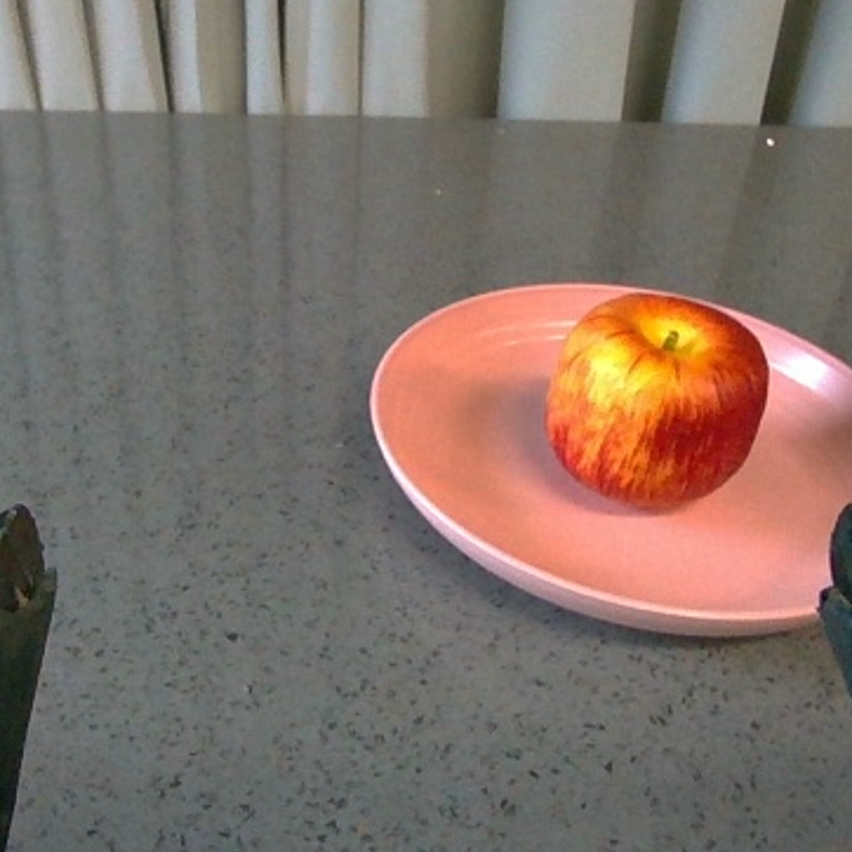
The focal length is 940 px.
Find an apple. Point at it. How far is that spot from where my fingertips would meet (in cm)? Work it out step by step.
Where the fingertips would meet: pixel (418, 520), depth ≈ 10.2 cm
Apple: pixel (657, 389), depth ≈ 29.3 cm
Forward = object depth - fingertip depth = 29.3 - 10.2 = 19.1 cm
Right of the fingertips ≈ 9.1 cm
Down from the fingertips ≈ 0.0 cm
Distance = √(forward² + right² + down²) = √(19.1² + 9.1² + 0.0²) = 21.2 cm
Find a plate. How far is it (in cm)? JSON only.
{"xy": [726, 566], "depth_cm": 30.4}
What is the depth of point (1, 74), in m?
0.717
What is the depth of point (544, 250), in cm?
52.8
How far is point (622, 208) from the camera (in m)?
0.581
